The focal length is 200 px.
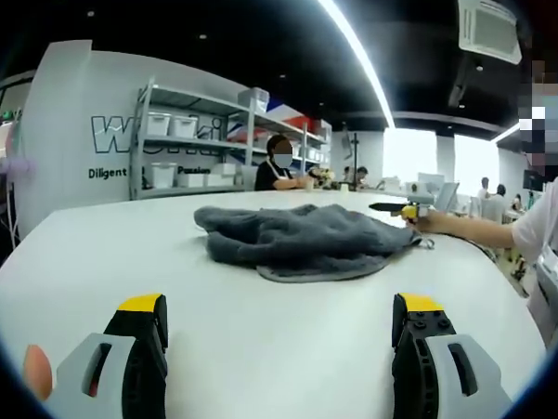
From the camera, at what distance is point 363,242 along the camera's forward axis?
9.55 inches

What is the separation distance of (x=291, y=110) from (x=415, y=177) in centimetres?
408.2

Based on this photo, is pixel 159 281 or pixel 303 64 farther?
pixel 303 64

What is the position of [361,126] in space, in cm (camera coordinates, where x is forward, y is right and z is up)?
(561.7, 268.8, 269.3)

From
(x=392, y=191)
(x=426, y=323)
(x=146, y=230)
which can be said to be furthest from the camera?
(x=392, y=191)

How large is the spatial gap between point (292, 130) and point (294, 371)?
4026mm

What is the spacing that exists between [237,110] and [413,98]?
407.9 cm

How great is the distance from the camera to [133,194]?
1.91 meters

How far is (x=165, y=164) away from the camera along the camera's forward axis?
1901mm

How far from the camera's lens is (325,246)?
0.23 metres

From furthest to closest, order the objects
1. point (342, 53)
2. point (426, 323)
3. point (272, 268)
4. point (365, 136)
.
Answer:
point (365, 136), point (342, 53), point (272, 268), point (426, 323)

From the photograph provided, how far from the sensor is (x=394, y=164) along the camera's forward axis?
5263 mm

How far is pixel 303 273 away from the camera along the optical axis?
21.8 centimetres

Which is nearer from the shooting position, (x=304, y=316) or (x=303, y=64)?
(x=304, y=316)

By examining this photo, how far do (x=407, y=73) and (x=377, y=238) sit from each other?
13.318 feet

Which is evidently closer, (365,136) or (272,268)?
(272,268)

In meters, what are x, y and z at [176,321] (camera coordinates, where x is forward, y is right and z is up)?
(0.124, -0.082, -0.090)

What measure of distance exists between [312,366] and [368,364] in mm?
38

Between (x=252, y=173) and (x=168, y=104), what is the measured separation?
1.60 meters

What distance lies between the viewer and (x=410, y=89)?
296.7cm

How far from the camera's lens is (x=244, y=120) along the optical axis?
120.72 inches

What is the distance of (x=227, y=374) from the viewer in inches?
3.30

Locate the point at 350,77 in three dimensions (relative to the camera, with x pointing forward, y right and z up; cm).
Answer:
(305.2, 140.3, 259.2)
